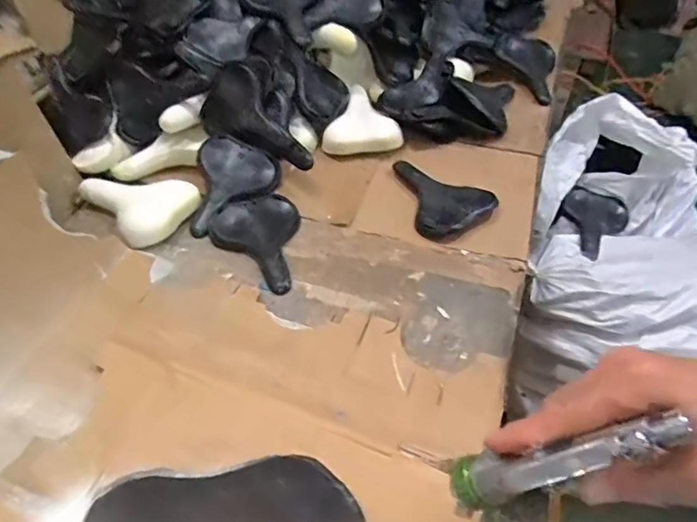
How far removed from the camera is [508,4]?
156.8 cm

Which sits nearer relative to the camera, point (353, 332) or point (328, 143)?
point (353, 332)

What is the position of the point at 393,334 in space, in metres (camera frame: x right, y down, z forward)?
(0.073, 0.121, 0.822)

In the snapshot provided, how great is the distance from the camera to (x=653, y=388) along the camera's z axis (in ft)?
0.822

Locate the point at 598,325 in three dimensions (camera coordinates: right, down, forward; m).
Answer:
(0.563, 0.146, 1.125)

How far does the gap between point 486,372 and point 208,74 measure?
0.935m

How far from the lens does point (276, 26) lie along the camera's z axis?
3.812 feet

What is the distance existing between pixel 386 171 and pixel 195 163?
447 millimetres

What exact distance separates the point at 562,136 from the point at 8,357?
4.523ft

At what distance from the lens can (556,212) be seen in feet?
4.521

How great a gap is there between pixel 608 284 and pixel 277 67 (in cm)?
92.8

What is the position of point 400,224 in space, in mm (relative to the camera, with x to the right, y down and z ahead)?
(119, -84, 1140)

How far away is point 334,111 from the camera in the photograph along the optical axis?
4.151 ft

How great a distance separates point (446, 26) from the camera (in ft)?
4.611

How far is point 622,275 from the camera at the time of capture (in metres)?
1.148

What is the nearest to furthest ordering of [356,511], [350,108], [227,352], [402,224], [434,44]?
1. [356,511]
2. [227,352]
3. [402,224]
4. [350,108]
5. [434,44]

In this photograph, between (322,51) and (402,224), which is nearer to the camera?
(402,224)

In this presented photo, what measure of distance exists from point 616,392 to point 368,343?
568 millimetres

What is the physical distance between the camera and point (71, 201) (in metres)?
1.112

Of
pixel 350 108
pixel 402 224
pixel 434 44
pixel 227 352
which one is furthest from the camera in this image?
pixel 434 44

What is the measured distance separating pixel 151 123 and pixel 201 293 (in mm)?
582

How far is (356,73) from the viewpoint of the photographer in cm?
135.4
